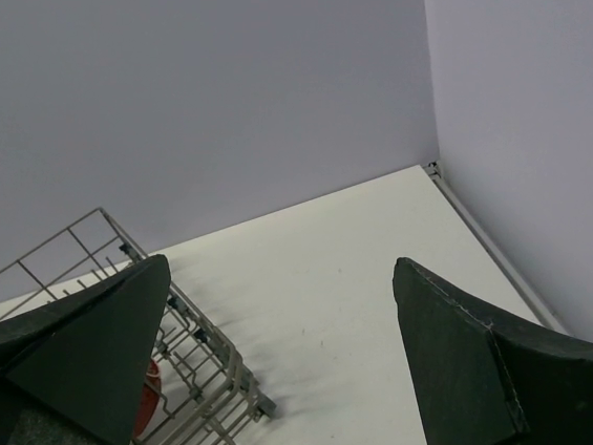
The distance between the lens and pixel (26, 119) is sixty-four centimetres.
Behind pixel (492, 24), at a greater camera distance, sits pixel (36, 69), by twelve centimetres.
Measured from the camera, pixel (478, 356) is eight centimetres away.
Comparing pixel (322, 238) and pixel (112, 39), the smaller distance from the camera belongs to pixel (112, 39).
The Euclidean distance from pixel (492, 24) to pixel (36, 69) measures sixty-three centimetres.
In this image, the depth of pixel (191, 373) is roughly fifty-seven centimetres.
